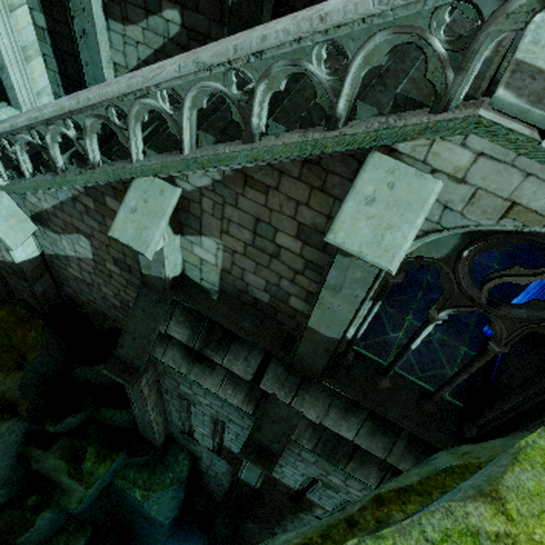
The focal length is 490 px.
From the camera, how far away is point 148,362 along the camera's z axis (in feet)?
32.1

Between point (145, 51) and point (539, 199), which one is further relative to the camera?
point (145, 51)

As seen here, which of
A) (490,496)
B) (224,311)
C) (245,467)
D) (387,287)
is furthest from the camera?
(245,467)

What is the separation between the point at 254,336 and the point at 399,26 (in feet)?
18.4

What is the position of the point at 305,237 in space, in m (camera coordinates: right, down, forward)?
(0.43, -0.45, 6.59)

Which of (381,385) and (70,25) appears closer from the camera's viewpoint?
(381,385)

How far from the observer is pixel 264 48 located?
4.59 meters

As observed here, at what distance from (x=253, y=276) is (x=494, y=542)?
5709 mm

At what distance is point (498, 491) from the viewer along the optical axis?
2992mm

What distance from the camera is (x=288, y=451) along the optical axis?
10281 millimetres

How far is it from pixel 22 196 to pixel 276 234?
6.30 meters

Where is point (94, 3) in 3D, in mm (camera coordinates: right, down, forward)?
(-3105, -4649, 8610)

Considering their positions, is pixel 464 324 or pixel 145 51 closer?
pixel 145 51

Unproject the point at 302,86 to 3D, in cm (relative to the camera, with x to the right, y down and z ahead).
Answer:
(34, -218, 590)

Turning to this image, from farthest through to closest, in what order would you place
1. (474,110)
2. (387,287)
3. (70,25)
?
(70,25) > (387,287) > (474,110)

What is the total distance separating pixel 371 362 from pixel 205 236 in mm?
3588

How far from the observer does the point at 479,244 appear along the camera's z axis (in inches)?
208

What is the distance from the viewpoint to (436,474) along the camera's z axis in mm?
4303

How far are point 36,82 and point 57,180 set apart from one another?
343cm

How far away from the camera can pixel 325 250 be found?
6.58 metres

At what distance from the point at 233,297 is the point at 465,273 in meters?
4.26

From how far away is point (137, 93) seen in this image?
6.00 m

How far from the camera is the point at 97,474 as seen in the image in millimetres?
12870
